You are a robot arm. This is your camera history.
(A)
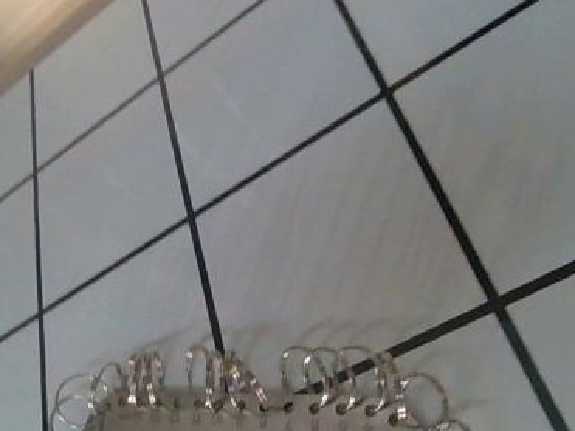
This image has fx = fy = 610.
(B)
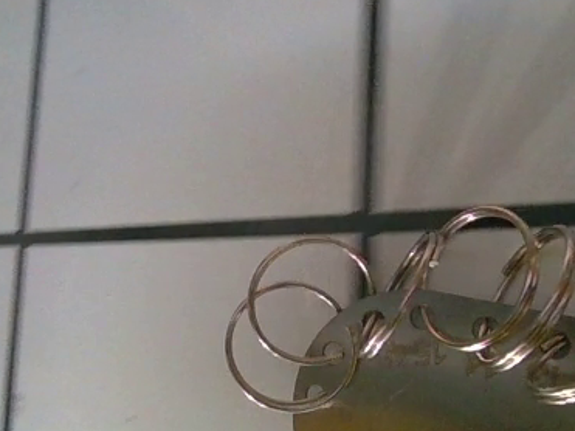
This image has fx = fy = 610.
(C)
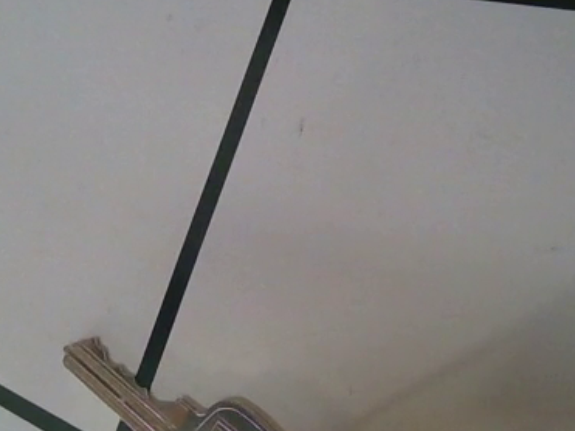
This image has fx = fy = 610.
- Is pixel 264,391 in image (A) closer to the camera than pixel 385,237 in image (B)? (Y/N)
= N
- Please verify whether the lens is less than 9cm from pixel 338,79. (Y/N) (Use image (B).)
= N
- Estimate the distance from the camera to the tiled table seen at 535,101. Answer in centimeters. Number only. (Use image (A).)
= 21.6
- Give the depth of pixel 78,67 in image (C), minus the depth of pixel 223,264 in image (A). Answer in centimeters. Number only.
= -11.8
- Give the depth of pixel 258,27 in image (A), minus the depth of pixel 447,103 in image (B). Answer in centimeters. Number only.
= 20.4
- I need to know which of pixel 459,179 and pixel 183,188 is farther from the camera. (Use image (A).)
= pixel 183,188
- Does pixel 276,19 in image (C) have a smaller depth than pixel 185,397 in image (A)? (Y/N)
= Y
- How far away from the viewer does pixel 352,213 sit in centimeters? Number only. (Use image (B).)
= 11.5
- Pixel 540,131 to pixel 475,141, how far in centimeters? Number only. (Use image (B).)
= 1.0
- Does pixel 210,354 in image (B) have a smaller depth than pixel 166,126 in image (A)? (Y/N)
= Y
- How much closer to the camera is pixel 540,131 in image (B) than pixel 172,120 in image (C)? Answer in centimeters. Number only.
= 2.4
